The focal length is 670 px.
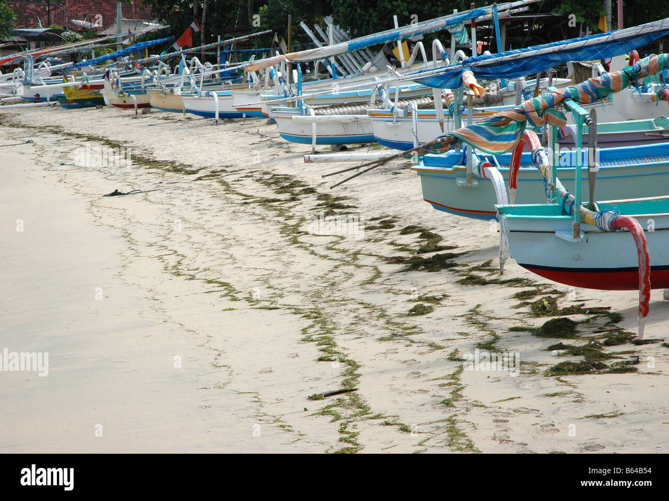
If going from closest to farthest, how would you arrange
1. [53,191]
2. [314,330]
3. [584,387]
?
1. [584,387]
2. [314,330]
3. [53,191]

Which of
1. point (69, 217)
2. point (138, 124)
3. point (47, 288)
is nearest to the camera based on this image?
point (47, 288)

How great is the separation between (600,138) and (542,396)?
6.20 meters

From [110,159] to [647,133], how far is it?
42.8 feet

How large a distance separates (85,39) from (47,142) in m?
21.3

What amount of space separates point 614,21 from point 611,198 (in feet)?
57.8

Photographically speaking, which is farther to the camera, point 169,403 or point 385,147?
point 385,147

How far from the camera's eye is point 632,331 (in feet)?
16.7

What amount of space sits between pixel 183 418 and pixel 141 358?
1.38 meters

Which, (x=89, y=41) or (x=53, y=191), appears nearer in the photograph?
(x=53, y=191)

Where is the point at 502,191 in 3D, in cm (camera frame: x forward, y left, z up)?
(683, -170, 60)

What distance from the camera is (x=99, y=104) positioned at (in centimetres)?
3137

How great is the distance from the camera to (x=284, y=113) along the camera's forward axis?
1605 centimetres

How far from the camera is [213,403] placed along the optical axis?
4611mm

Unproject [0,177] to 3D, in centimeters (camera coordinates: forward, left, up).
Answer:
(1571, 777, 170)

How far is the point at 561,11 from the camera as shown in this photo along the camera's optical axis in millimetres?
21421

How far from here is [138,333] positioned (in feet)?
20.5

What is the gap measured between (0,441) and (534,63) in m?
7.00

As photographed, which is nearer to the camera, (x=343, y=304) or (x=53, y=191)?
(x=343, y=304)

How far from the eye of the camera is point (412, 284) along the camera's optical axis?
274 inches

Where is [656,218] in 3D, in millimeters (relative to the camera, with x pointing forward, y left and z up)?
(5264, -2514, 253)

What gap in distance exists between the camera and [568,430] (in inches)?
145

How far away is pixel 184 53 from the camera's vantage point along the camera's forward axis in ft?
88.5
